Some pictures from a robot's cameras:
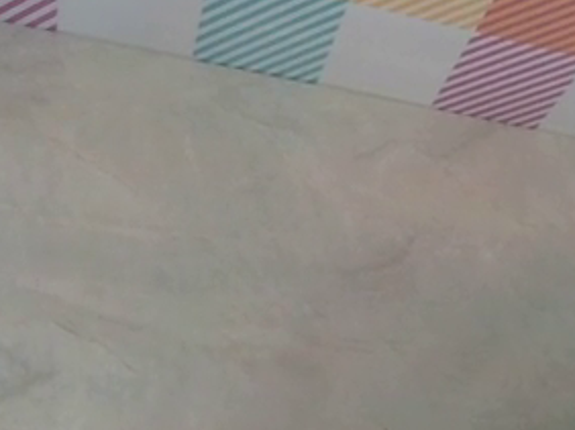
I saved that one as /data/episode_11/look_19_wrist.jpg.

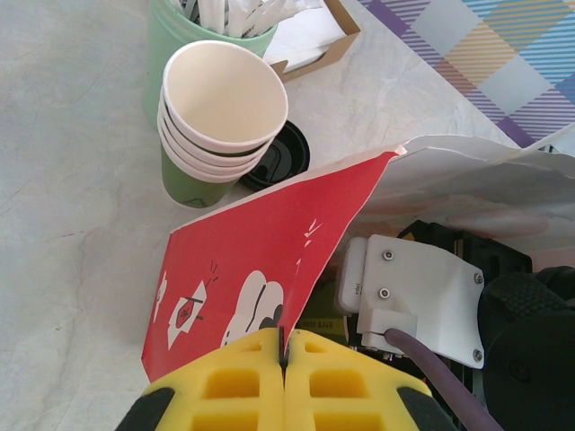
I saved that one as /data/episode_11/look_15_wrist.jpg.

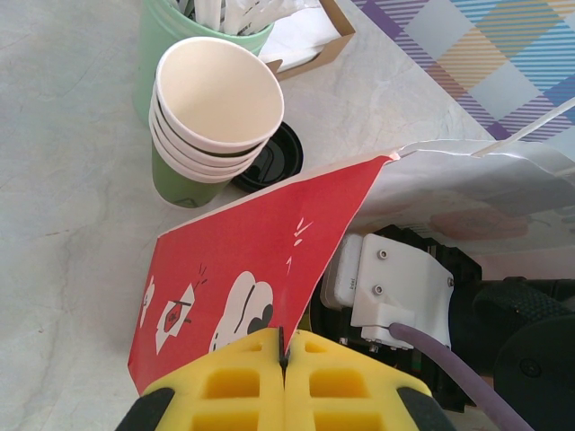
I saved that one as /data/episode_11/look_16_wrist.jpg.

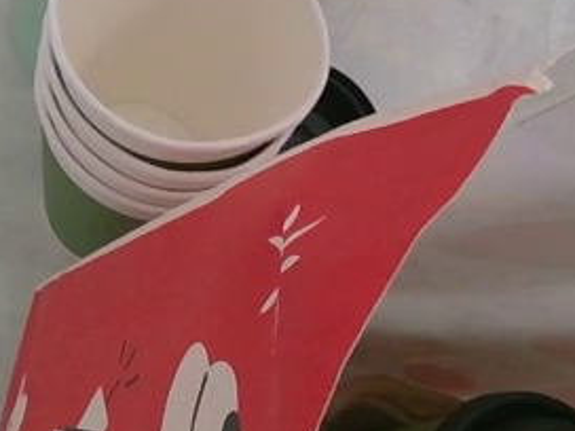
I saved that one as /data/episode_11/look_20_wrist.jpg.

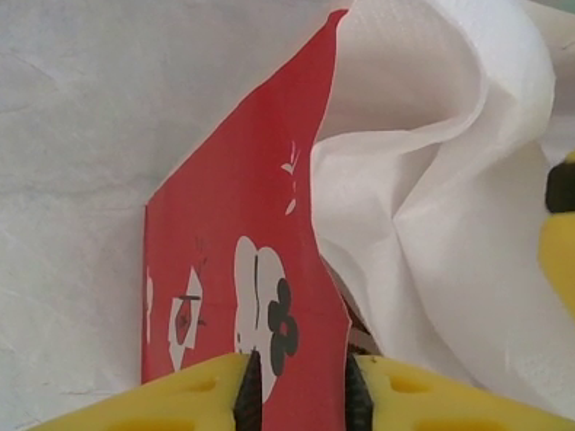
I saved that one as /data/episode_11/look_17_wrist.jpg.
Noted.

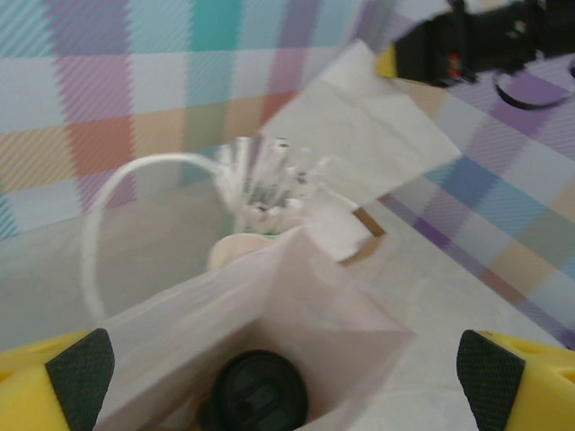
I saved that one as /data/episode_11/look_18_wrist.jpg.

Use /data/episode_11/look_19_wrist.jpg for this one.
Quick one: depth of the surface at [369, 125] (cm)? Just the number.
57.6
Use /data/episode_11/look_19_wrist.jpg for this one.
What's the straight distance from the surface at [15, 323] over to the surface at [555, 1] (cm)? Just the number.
38.0
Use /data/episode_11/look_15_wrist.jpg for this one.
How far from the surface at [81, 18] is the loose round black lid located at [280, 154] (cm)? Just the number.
27.4
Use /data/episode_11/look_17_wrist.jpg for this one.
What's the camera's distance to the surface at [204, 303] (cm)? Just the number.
17.8
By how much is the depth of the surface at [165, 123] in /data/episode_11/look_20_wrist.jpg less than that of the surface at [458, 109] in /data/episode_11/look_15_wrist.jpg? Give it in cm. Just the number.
25.7
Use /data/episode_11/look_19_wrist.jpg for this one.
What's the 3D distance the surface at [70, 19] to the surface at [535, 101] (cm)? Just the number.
32.7
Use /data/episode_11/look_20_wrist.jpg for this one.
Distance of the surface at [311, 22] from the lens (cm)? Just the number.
27.2
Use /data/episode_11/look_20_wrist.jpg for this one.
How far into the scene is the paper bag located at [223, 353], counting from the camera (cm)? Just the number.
13.1
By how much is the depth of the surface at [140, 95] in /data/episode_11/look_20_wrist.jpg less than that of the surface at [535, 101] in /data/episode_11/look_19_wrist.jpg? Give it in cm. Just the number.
23.9
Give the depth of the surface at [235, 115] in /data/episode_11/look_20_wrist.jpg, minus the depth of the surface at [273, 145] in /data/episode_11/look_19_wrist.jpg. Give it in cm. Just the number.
-22.3
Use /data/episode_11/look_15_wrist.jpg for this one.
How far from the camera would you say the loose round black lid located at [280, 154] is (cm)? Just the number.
41.1
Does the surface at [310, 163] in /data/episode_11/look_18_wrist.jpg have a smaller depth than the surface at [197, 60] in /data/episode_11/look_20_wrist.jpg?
nope
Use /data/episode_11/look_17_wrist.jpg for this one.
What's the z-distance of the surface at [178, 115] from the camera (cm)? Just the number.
34.9
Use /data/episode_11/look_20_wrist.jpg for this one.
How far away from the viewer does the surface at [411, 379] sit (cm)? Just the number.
31.7
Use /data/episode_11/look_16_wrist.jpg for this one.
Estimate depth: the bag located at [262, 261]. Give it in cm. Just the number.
12.3
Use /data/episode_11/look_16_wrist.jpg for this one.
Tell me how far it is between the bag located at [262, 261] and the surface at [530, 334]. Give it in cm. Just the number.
9.8
